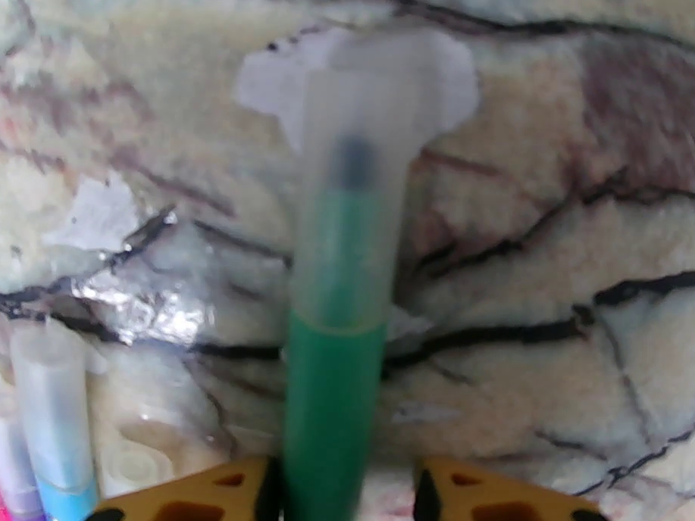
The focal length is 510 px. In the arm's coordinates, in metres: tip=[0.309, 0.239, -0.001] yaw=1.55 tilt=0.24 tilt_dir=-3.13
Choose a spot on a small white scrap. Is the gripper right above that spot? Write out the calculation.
Small white scrap: at (101, 218)
Where the gripper would land: (362, 438)
Gap right in the picture ≈ -0.046 m
Gap up in the picture ≈ 0.045 m
Picture right, in the arm's axes = (cos(yaw), sin(yaw)) = (cos(1.55), sin(1.55)) = (0.021, 1.000)
Picture up, in the arm's axes = (-sin(yaw), cos(yaw)) = (-1.000, 0.021)
Move = gap right * picture right + gap up * picture up = -0.046 * (0.021, 1.000) + 0.045 * (-1.000, 0.021) = (-0.046, -0.045) m
New position = tip + move = (0.309, 0.239) + (-0.046, -0.045) = (0.263, 0.194) m
Distance to move = sqrt((-0.046)^2 + (-0.045)^2) = 0.064 m
Lined up (within 0.02 m)? 0.064 >= 0.02, so no
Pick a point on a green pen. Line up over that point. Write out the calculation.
Green pen: at (357, 142)
Where the gripper would land: (362, 438)
Gap right in the picture ≈ -0.001 m
Gap up in the picture ≈ 0.059 m
Picture right, in the arm's axes = (cos(yaw), sin(yaw)) = (cos(1.55), sin(1.55)) = (0.021, 1.000)
Picture up, in the arm's axes = (-sin(yaw), cos(yaw)) = (-1.000, 0.021)
Move = gap right * picture right + gap up * picture up = -0.001 * (0.021, 1.000) + 0.059 * (-1.000, 0.021) = (-0.059, 0.000) m
New position = tip + move = (0.309, 0.239) + (-0.059, 0.000) = (0.250, 0.239) m
Distance to move = sqrt((-0.059)^2 + 0.000^2) = 0.059 m
Already lined up (within 0.02 m)? 0.059 >= 0.02, so no
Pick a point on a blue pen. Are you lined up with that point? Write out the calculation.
Blue pen: at (47, 355)
Where the gripper would land: (362, 438)
Gap right in the picture ≈ -0.059 m
Gap up in the picture ≈ 0.020 m
Picture right, in the arm's axes = (cos(yaw), sin(yaw)) = (cos(1.55), sin(1.55)) = (0.021, 1.000)
Picture up, in the arm's axes = (-sin(yaw), cos(yaw)) = (-1.000, 0.021)
Move = gap right * picture right + gap up * picture up = -0.059 * (0.021, 1.000) + 0.020 * (-1.000, 0.021) = (-0.021, -0.059) m
New position = tip + move = (0.309, 0.239) + (-0.021, -0.059) = (0.288, 0.180) m
Distance to move = sqrt((-0.021)^2 + (-0.059)^2) = 0.063 m
Lined up (within 0.02 m)? 0.063 >= 0.02, so no
